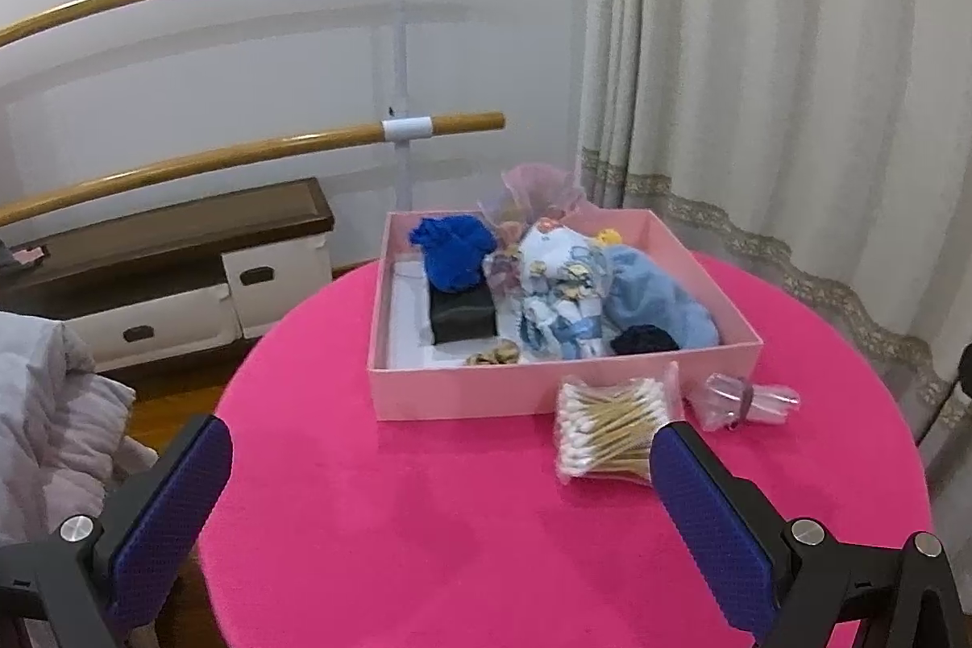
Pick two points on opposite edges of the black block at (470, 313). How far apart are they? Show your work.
Physical span: about 5.6 cm
Edges: (429, 315), (495, 312)
Span in pixels = sqrt((495 - 429)^2 + (315 - 312)^2) = 66 px
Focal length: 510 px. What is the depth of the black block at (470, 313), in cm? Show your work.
Distance from the camera = focal length * physical span / span in pixels = 510 * 5.6 / 66 = 43.3 cm
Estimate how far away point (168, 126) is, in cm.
140.2
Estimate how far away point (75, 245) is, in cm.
130.2
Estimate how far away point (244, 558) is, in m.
0.263
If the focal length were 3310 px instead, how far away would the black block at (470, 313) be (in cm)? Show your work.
Distance from the camera = focal length * physical span / span in pixels = 3310 * 5.6 / 66 = 280.8 cm
